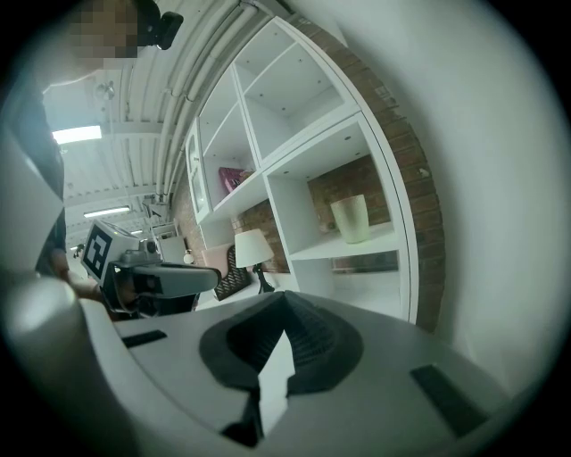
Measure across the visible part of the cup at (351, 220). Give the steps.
Actual size ≈ 7.1 cm
Edge pixels: (336, 225), (368, 216)
Size in pixels = √((368 − 336)² + (225 − 216)²) = 33 px
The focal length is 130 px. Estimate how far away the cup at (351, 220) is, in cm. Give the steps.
Distance from the camera = focal length × actual size ÷ size in pixels = 130 × 7.1 ÷ 33 = 28.0 cm
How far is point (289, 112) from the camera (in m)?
0.490
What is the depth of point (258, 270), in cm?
71.2
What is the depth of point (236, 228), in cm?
107.0
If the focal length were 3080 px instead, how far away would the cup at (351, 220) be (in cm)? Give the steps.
Distance from the camera = focal length × actual size ÷ size in pixels = 3080 × 7.1 ÷ 33 = 662.7 cm
